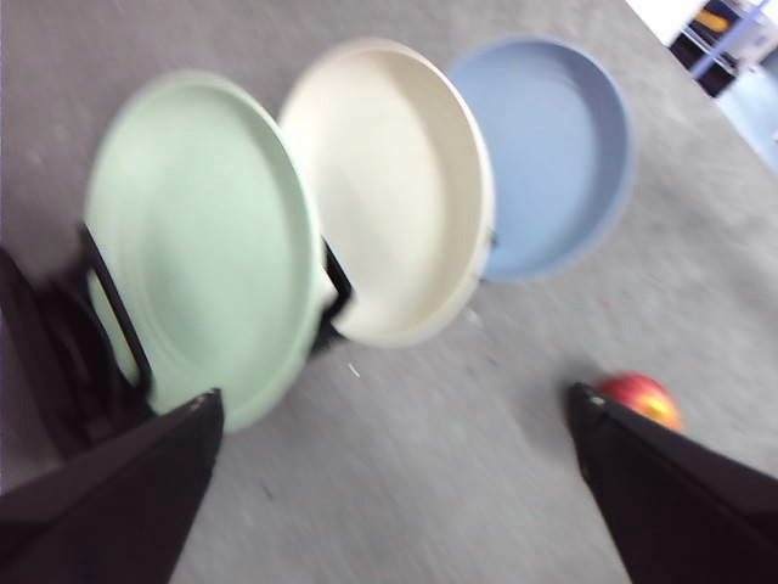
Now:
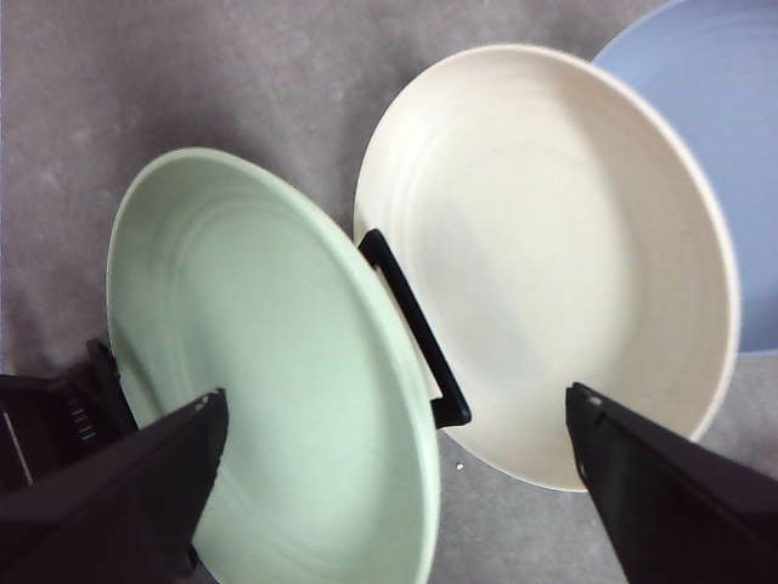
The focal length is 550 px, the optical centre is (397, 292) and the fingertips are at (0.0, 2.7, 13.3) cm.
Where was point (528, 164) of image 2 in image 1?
[381, 128]
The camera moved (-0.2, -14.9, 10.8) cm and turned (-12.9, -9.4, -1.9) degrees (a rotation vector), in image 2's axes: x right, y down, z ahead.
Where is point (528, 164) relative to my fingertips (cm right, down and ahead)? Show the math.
Same point in image 1: (381, 128)
Lens distortion: small
Corrected for the turn = (381, 128) rotated by (12.9, 9.4, 1.9) degrees = (483, -21)
Disparity in y = -21 - 164 = -185 px
Pixels from centre = -21 - 292 = -313 px
Depth = (focal length × move down - pixels from centre × move ahead) / disparity = (550 × (-14.9) - (-313) × 10.8) / (-185) = (-8195 - (-3380.4)) / (-185) = -4814.6 / (-185) = 26.0 cm
Right of the camera = (x - centre x) × depth / focal length = (528 - 397) × 26.0 / 550 = 6.2 cm
Down from the camera = (y - centre y) × depth / focal length = (164 - 292) × 26.0 / 550 = -6.1 cm
Offset = (right, down, depth) - fingertips = (6.2, -6.1, 26.0) - (0.0, 2.7, 13.3) = (6.2, -8.8, 12.7) cm
Would closing now pinch that exact spot? no
